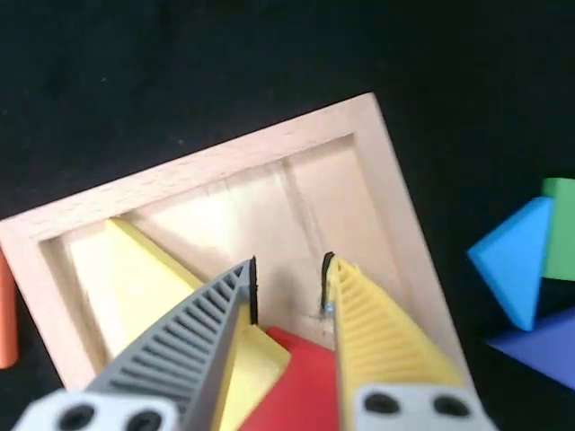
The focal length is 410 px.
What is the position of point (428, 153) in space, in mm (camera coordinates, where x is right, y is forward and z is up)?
(52, 143, 20)

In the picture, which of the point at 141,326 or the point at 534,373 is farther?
the point at 534,373

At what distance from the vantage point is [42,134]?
131 millimetres

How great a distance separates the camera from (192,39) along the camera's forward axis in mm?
134

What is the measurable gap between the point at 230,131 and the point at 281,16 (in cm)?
4.2

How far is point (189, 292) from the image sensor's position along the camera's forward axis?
0.420ft

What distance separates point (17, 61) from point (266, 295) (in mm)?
109

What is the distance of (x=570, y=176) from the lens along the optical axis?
0.149 m

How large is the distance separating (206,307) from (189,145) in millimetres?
56

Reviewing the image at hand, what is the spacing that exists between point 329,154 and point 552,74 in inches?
3.41

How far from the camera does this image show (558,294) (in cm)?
15.1

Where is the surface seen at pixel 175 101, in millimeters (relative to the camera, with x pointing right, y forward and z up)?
(-33, 134, 35)

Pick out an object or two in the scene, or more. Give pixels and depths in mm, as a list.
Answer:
- tray (396, 215): 139 mm

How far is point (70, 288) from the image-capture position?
130mm

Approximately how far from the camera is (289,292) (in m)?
0.138

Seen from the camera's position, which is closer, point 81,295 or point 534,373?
point 81,295

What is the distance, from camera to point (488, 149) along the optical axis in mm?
145
